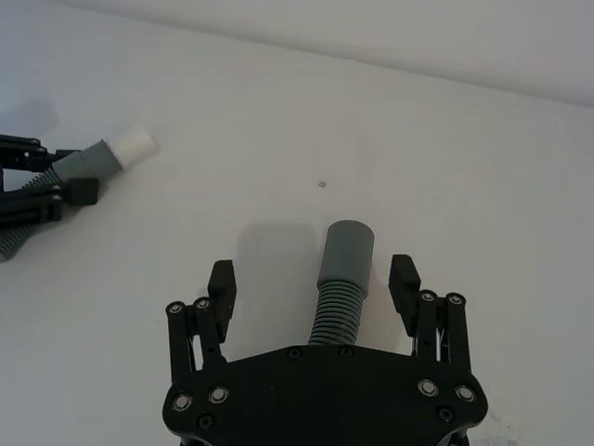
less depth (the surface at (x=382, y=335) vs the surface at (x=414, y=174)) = surface at (x=382, y=335)
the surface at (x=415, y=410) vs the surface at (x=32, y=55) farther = surface at (x=32, y=55)
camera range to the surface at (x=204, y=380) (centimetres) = 10.7
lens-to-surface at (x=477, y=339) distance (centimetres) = 20.0
